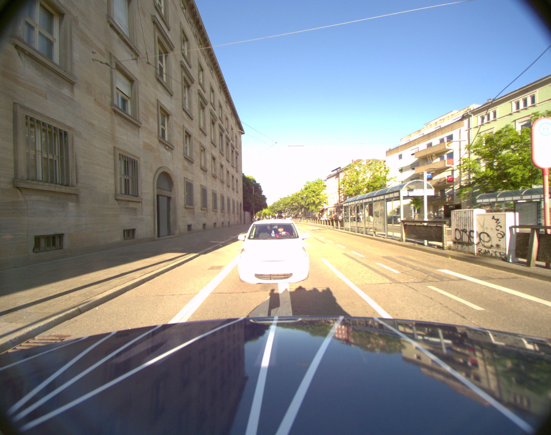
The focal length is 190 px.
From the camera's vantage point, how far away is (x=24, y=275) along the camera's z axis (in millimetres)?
5300

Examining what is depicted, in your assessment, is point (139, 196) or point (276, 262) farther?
point (139, 196)

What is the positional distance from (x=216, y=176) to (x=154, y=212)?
12726mm

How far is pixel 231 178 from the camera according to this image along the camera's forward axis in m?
31.1

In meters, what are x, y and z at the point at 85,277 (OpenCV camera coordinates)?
(-5.27, 1.59, 5.35)

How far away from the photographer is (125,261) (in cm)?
713

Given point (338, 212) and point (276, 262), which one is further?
point (338, 212)

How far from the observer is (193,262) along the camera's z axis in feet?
25.3

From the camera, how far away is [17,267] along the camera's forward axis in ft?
18.1

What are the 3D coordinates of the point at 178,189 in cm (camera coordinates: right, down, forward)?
(-738, -229, 1457)

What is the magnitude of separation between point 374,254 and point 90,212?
11.5 m

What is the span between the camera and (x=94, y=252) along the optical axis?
7.82 metres

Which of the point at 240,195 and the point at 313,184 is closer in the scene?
the point at 240,195

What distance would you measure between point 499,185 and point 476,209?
8461 mm

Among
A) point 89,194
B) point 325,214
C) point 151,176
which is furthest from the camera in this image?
point 325,214

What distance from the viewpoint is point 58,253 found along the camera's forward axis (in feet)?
21.9

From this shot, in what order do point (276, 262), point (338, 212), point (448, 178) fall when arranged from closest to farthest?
point (276, 262) < point (448, 178) < point (338, 212)

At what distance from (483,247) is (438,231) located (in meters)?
1.53

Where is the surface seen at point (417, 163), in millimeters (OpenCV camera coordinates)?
(26272, -10476, 36111)

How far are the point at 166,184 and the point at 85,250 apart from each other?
701 centimetres

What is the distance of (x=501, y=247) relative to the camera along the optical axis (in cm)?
535

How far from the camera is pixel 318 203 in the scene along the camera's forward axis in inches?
2587

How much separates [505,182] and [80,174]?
34664mm
